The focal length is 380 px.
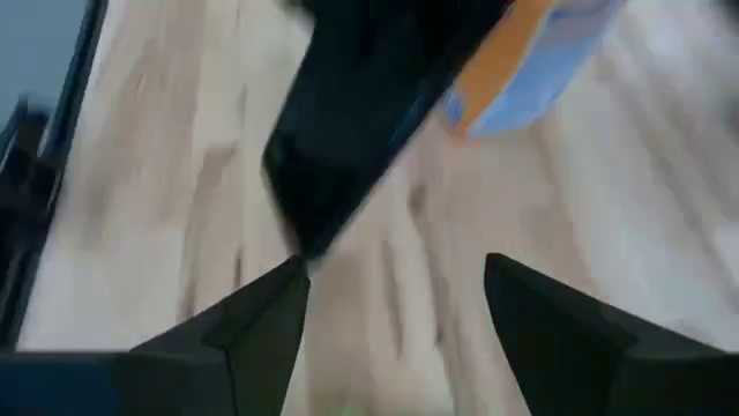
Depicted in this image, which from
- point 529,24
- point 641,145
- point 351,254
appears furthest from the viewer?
point 641,145

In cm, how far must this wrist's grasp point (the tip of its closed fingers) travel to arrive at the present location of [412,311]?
17.3

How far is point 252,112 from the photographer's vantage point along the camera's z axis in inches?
13.33

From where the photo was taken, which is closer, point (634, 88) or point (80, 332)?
point (80, 332)

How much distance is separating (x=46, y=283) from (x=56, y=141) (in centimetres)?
12.0

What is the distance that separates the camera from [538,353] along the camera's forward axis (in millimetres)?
78

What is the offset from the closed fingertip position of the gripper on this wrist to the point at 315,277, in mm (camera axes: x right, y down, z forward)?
(-50, 33, 167)

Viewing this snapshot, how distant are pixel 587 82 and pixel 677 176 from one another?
12.5 cm

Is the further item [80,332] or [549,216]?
[549,216]

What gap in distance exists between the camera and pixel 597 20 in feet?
0.832

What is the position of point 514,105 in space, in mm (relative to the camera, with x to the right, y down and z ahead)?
(120, -85, 309)

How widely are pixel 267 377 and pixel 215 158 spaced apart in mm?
279

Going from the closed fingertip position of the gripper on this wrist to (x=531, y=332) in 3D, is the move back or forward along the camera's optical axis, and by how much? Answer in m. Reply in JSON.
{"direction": "back", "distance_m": 0.029}

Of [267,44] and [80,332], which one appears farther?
[267,44]

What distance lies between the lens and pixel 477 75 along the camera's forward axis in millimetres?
293

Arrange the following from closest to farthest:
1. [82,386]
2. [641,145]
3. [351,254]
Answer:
1. [82,386]
2. [351,254]
3. [641,145]

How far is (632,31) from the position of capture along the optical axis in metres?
0.429

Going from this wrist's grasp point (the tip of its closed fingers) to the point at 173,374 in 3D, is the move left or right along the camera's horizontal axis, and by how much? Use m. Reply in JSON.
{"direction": "left", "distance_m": 0.033}

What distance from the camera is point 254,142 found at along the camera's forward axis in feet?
1.066

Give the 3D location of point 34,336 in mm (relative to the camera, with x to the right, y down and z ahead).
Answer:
(-219, 84, 242)

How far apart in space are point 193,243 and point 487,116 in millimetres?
256

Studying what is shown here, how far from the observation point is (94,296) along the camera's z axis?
257 millimetres

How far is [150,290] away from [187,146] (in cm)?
12.4

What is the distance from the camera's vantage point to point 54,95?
1.070 ft

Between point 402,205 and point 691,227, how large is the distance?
0.252 meters

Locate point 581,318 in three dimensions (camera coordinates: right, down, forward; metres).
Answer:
(0.037, 0.019, 0.066)

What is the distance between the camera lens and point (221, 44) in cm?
37.2
